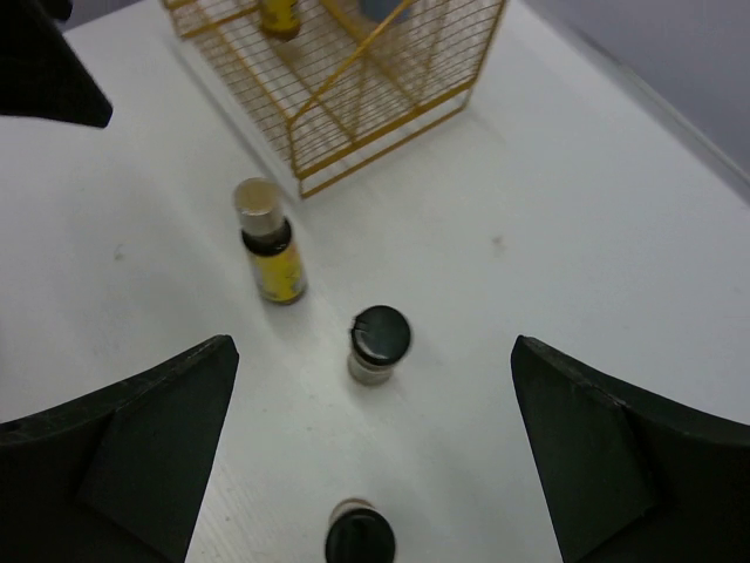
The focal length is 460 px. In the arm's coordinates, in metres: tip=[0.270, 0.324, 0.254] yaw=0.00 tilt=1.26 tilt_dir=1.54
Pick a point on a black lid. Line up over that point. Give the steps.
Black lid: at (381, 333)
Spot straight below the gripper: (350, 425)
Gap right in the image ~ 0.017 m
Gap up in the image ~ 0.047 m
Image right, in the arm's axes = (cos(yaw), sin(yaw)) = (cos(0.00), sin(0.00)) = (1.000, 0.000)
Image up, in the arm's axes = (-sin(yaw), cos(yaw)) = (0.000, 1.000)
Move = gap right * image right + gap up * image up = 0.017 * (1.000, 0.000) + 0.047 * (0.000, 1.000) = (0.017, 0.047) m
New position = tip + move = (0.270, 0.324) + (0.017, 0.047) = (0.287, 0.371) m
Length of the move = sqrt(0.017**2 + 0.047**2) = 0.050 m
Lined up to begin with (within 0.02 m)? 0.050 >= 0.02, so no
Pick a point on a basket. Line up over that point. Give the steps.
Basket: at (342, 112)
Spot straight below the gripper: (350, 425)
Gap right in the image ~ -0.015 m
Gap up in the image ~ 0.318 m
Image right, in the arm's axes = (cos(yaw), sin(yaw)) = (cos(0.00), sin(0.00)) = (1.000, 0.000)
Image up, in the arm's axes = (-sin(yaw), cos(yaw)) = (0.000, 1.000)
Move = gap right * image right + gap up * image up = -0.015 * (1.000, 0.000) + 0.318 * (0.000, 1.000) = (-0.015, 0.318) m
New position = tip + move = (0.270, 0.324) + (-0.015, 0.318) = (0.255, 0.642) m
Length of the move = sqrt((-0.015)**2 + 0.318**2) = 0.318 m
Lined up to begin with (within 0.02 m)? 0.318 >= 0.02, so no
